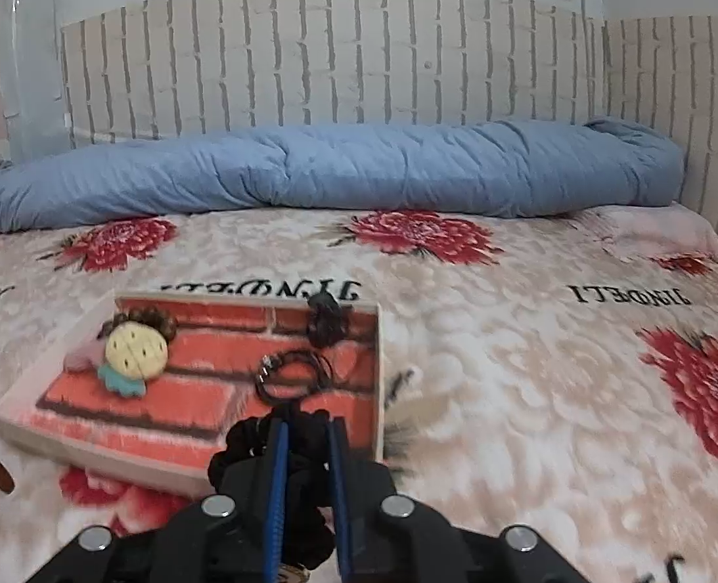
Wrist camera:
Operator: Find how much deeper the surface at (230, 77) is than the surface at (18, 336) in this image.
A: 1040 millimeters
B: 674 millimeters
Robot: B
